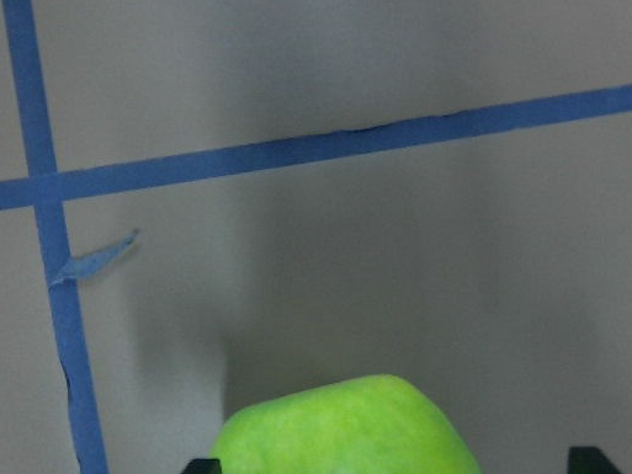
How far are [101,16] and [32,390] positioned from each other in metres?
0.131

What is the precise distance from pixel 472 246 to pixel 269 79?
0.307 ft

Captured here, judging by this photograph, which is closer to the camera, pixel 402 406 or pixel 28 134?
pixel 402 406

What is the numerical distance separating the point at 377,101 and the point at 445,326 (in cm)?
8.4

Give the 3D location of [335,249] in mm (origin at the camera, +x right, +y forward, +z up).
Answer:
(7, 202, -4)

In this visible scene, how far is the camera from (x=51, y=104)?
0.203 metres

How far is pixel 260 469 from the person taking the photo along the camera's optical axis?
0.515 feet

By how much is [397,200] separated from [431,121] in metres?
0.031

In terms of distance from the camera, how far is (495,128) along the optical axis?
0.670ft

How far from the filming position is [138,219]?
0.202m

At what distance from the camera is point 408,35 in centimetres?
20.5

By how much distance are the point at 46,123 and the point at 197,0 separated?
0.067 m

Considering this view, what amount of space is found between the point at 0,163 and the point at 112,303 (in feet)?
0.201

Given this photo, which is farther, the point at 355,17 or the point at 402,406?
the point at 355,17

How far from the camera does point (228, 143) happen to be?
8.00 inches

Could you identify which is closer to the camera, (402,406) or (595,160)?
(402,406)

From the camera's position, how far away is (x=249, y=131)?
20.3 cm

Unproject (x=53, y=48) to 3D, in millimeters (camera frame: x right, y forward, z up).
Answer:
(-90, 204, 65)

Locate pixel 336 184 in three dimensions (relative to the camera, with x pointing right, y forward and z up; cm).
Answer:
(0.7, 20.3, 1.9)

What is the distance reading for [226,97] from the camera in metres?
0.204

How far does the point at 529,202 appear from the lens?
20.3 cm
